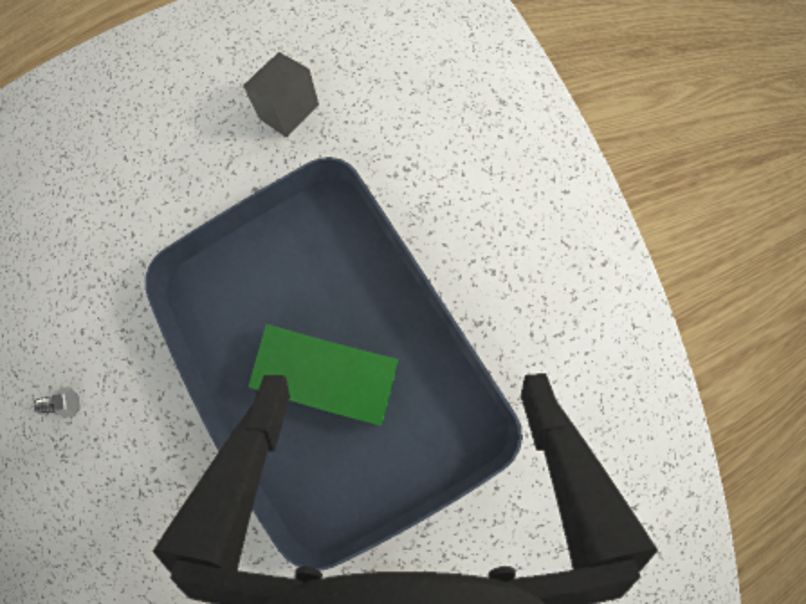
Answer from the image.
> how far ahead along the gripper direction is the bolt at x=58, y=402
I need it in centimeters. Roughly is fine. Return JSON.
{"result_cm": 6}
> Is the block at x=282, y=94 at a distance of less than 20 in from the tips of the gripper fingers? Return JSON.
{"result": true}
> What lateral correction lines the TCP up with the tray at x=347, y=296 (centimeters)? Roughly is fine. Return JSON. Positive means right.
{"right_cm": -3}
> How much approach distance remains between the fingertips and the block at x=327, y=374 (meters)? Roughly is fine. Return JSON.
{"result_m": 0.08}
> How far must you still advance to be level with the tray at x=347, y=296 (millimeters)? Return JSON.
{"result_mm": 128}
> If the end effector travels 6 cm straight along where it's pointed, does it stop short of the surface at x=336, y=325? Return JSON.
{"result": true}
